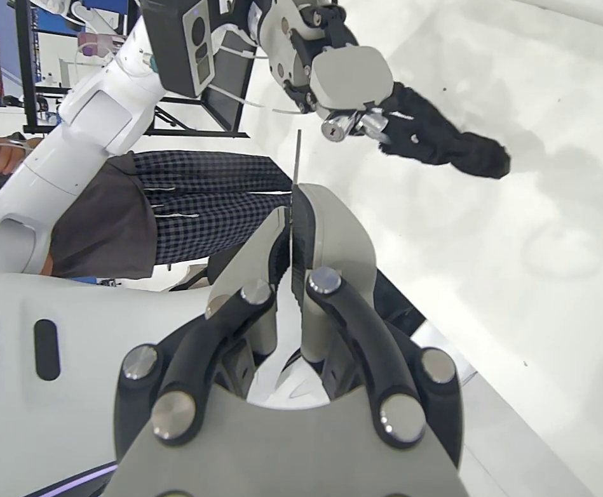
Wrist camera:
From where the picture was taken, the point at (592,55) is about 27.3 cm away.
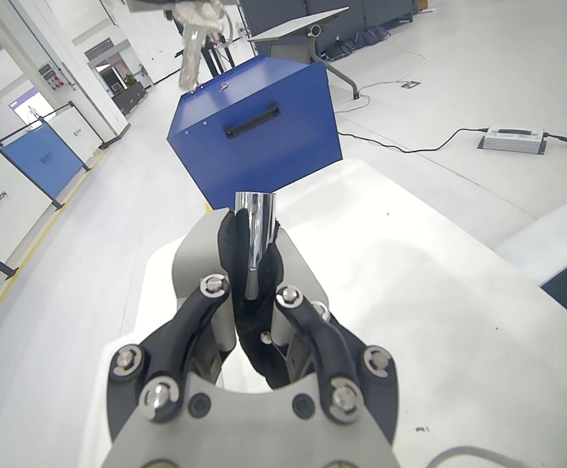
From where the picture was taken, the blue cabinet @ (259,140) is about 60.7 cm away.
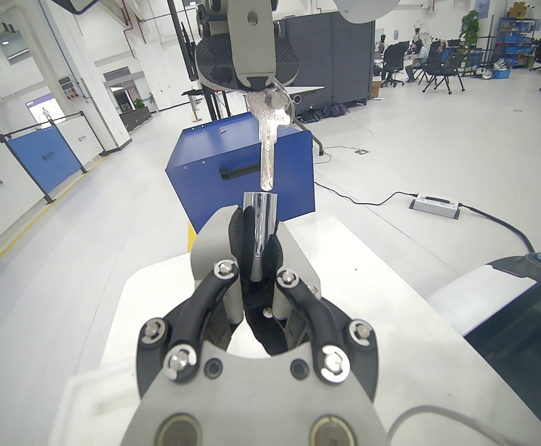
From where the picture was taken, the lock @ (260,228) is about 11.8 cm away.
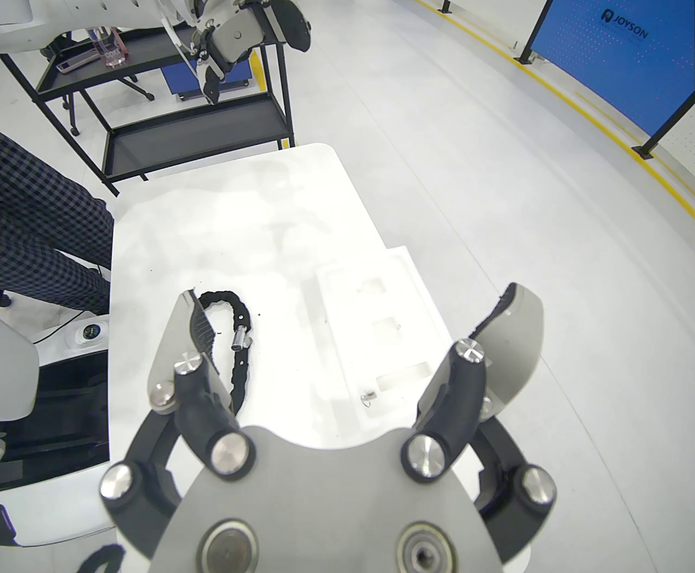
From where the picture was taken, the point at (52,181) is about 66.1 cm away.
